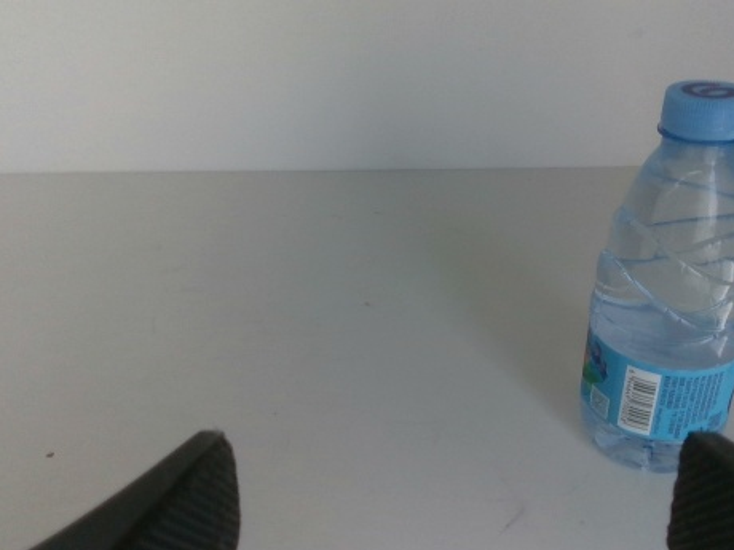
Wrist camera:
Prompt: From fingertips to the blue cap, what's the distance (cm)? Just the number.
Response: 18.2

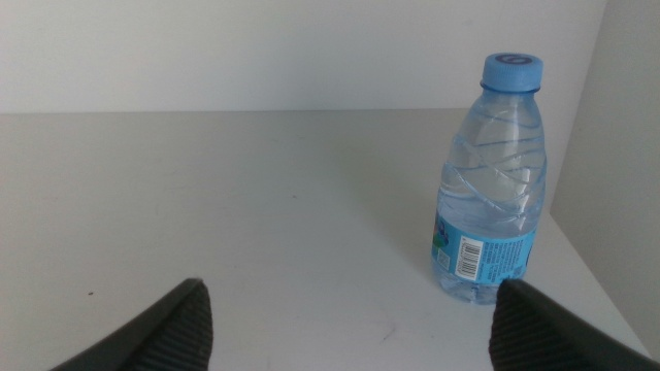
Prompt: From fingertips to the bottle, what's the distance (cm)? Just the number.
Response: 18.2

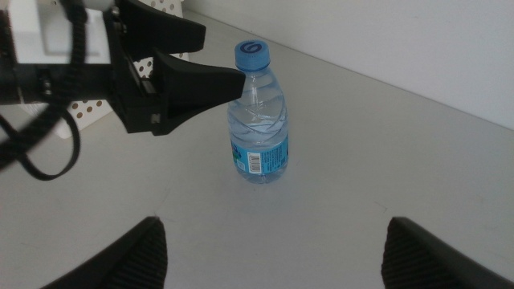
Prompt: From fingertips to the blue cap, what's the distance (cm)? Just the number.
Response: 24.3

